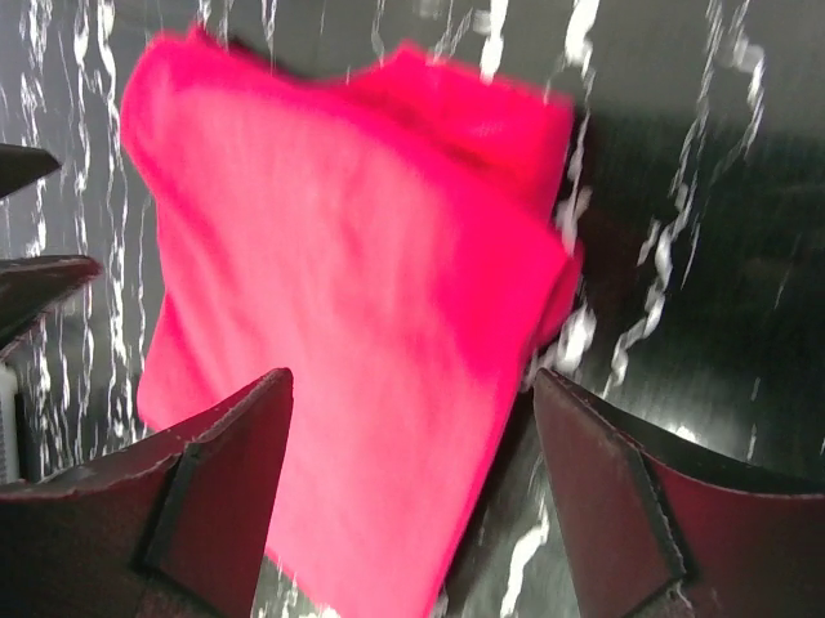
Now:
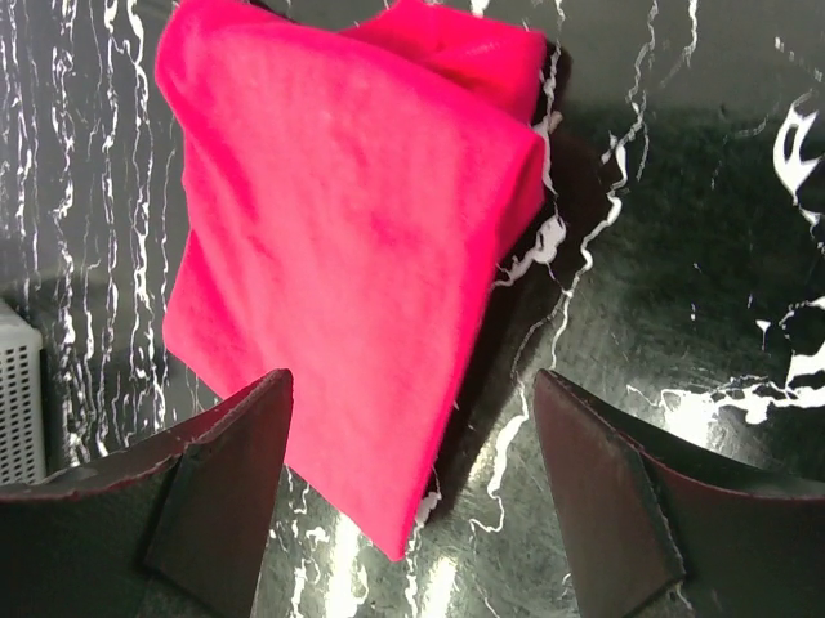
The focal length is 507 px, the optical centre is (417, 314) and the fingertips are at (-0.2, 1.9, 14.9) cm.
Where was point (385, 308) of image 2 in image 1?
[383, 417]
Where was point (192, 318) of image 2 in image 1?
[169, 390]
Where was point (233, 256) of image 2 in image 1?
[213, 328]
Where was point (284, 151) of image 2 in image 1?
[266, 226]
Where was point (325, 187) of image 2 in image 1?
[313, 271]
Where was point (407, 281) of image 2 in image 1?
[409, 390]
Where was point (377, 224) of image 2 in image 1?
[372, 321]
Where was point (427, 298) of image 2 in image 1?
[432, 412]
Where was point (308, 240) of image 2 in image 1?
[295, 325]
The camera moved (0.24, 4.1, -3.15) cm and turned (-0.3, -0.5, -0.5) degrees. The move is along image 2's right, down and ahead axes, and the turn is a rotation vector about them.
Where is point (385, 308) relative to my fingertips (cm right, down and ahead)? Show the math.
In image 1: (383, 417)
Lens distortion: small
Without the rotation = (383, 417) rotated by (0.3, 0.5, 0.5) degrees = (387, 414)
Disparity in y = 414 - 308 = 106 px
Pixels from centre = 414 - 314 = 100 px
Depth = (focal length · move down - pixels from centre · move ahead) / disparity = (507 · 4.1 - 100 · (-3.15)) / 106 = (2078.7 - (-315)) / 106 = 2393.7 / 106 = 22.6 cm
Right of the camera = (x - centre x) · depth / focal length = (385 - 417) · 22.6 / 507 = -1.4 cm
Down from the camera = (y - centre y) · depth / focal length = (308 - 314) · 22.6 / 507 = -0.3 cm
From the fingertips = (right, down, depth) - fingertips = (-1.4, -0.3, 22.6) - (-0.2, 1.9, 14.9) = (-1.2, -2.2, 7.7) cm
Between the fingers? no
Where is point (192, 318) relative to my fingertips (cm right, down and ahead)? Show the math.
In image 1: (169, 390)
Lens distortion: small
Without the rotation = (169, 390) rotated by (0.3, 0.5, 0.5) degrees = (174, 385)
Disparity in y = 385 - 318 = 67 px
Pixels from centre = 385 - 314 = 71 px
Depth = (focal length · move down - pixels from centre · move ahead) / disparity = (507 · 4.1 - 71 · (-3.15)) / 67 = (2078.7 - (-223.65)) / 67 = 2302.35 / 67 = 34.4 cm
Right of the camera = (x - centre x) · depth / focal length = (192 - 417) · 34.4 / 507 = -15.3 cm
Down from the camera = (y - centre y) · depth / focal length = (318 - 314) · 34.4 / 507 = 0.3 cm
From the fingertips = (right, down, depth) - fingertips = (-15.3, 0.3, 34.4) - (-0.2, 1.9, 14.9) = (-15.1, -1.6, 19.5) cm
Between the fingers? no
